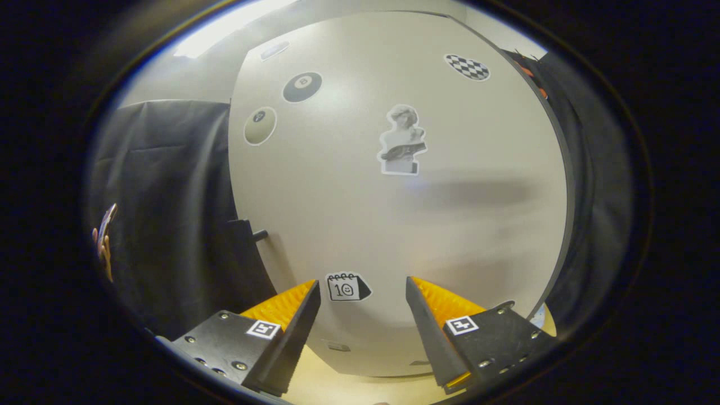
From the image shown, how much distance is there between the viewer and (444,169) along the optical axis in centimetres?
11.9

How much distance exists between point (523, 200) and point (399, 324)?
16.2 centimetres

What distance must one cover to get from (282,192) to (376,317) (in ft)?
0.504

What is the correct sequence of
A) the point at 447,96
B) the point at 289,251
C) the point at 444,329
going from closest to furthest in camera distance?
1. the point at 444,329
2. the point at 447,96
3. the point at 289,251

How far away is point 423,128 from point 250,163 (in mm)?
164

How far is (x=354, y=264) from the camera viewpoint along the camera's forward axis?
5.51 inches

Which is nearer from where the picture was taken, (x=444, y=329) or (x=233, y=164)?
(x=444, y=329)

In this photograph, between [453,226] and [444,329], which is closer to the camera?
[444,329]

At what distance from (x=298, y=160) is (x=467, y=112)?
0.480 feet

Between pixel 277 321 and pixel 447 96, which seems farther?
pixel 447 96

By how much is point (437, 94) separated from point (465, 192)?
3.65 inches

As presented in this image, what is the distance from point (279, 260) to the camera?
15.7 cm

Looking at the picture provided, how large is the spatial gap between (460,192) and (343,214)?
0.088m

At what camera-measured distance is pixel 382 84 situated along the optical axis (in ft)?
0.397

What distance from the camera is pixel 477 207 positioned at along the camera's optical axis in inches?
4.54

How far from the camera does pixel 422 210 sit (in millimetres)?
125

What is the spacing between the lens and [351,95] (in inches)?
5.04

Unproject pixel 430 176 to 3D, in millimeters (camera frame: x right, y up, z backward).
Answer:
(46, 27, -122)

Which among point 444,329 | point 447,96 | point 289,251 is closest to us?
point 444,329

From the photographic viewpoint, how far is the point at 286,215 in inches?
5.90

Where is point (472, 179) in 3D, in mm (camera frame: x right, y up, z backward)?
(77, 25, -115)

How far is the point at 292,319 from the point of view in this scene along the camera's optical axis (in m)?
0.075

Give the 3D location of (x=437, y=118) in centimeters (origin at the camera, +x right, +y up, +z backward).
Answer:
(5.5, 7.8, -11.5)
